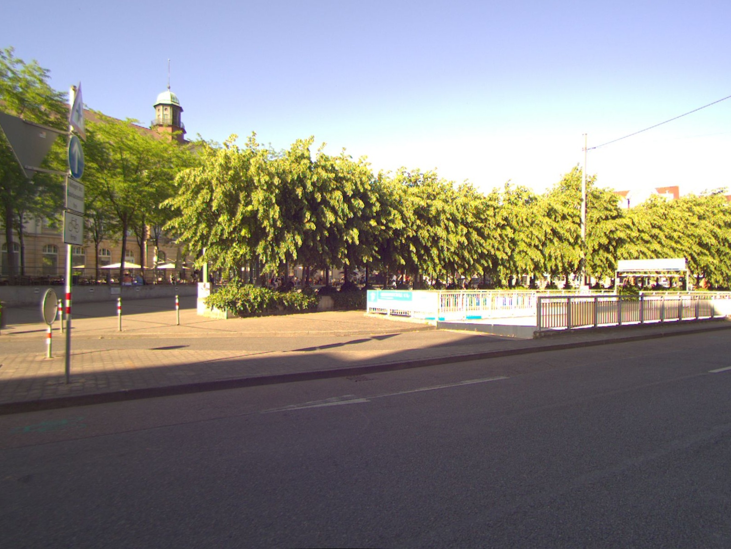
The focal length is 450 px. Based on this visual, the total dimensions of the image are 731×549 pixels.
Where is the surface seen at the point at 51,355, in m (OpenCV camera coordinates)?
(-5.74, 1.42, 7.91)

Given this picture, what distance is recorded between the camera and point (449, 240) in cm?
2557

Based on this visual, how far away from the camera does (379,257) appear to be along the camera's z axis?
2518 cm

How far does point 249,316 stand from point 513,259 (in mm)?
19080

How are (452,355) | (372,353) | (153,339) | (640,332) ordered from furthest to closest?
(640,332)
(153,339)
(452,355)
(372,353)

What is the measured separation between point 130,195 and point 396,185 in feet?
55.5

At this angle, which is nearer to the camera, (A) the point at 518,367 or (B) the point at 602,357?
(A) the point at 518,367

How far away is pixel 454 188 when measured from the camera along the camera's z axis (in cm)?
2895

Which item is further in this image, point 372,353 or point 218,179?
point 218,179

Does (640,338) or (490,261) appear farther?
(490,261)

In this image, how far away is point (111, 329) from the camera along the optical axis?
504 inches

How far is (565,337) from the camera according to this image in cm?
1187

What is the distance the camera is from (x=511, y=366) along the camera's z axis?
824cm

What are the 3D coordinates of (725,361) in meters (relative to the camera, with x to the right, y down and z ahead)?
(6.70, 1.56, 8.76)

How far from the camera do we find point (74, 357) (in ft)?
25.3

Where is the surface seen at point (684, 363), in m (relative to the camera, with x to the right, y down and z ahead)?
(5.83, 1.56, 8.57)

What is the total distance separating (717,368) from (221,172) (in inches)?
617

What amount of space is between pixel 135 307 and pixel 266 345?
12.4 metres

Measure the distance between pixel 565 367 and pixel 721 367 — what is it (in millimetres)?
2729

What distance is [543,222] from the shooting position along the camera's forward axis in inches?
1136

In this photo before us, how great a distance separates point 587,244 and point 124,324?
2711 cm

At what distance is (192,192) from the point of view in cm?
1712

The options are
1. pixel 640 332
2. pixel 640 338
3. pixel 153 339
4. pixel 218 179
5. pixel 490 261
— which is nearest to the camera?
pixel 153 339
